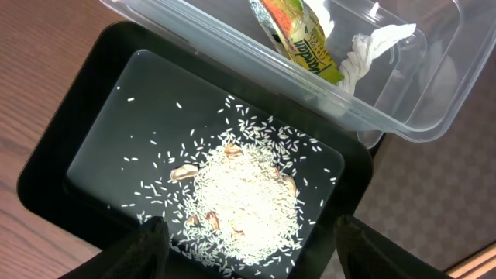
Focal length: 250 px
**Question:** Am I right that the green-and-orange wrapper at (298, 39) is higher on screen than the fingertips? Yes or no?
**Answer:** yes

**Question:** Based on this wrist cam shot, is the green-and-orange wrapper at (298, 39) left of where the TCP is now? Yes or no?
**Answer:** no

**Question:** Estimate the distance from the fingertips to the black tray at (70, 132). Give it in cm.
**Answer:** approx. 22.8 cm

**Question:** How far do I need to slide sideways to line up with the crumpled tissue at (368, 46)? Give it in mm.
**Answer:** 113 mm to the right

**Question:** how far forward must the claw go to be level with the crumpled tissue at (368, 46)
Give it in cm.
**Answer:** approx. 18.3 cm

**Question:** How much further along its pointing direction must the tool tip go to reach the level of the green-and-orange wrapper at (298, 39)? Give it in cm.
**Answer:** approx. 18.6 cm

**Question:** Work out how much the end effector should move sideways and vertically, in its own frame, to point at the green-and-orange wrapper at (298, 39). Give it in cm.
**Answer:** 4.7 cm to the right; 5.3 cm up

